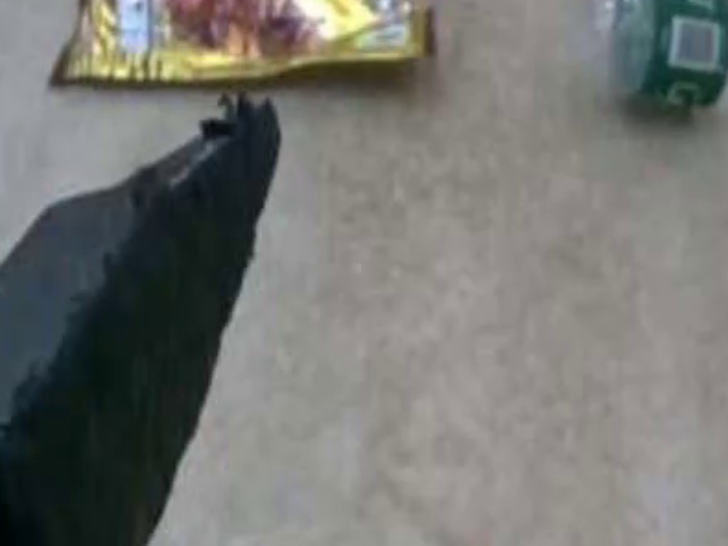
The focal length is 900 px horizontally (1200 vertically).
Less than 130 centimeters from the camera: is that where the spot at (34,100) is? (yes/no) yes
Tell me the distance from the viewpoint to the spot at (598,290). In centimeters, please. 45.1 centimeters
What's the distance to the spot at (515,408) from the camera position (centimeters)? 41.8 centimeters
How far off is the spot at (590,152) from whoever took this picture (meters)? 0.504 meters
